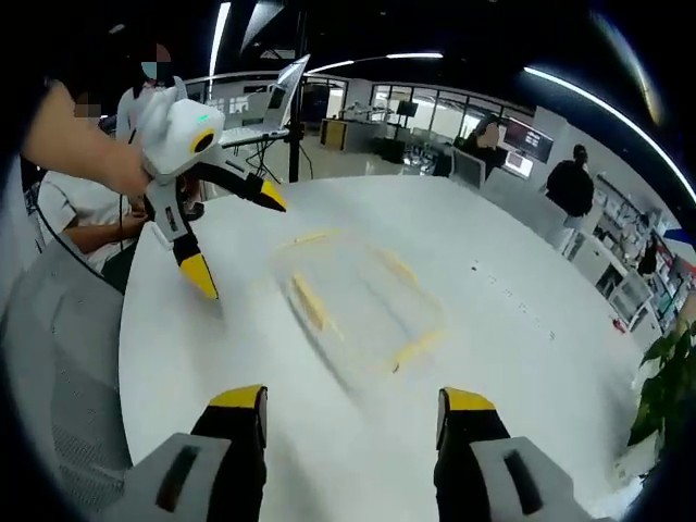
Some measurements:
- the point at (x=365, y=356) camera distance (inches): 9.3
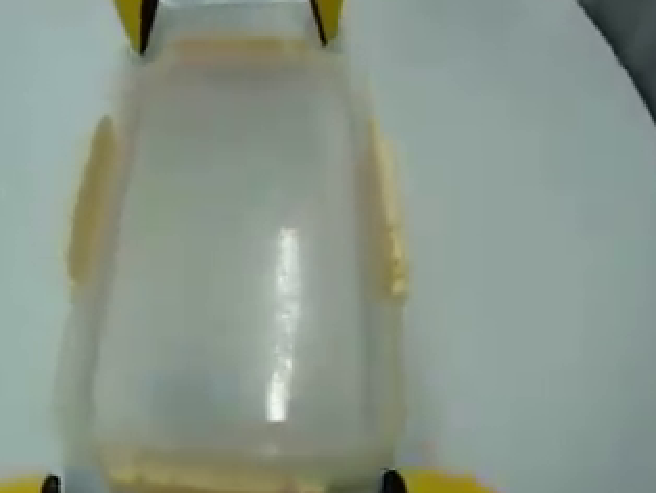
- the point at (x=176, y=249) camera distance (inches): 6.1
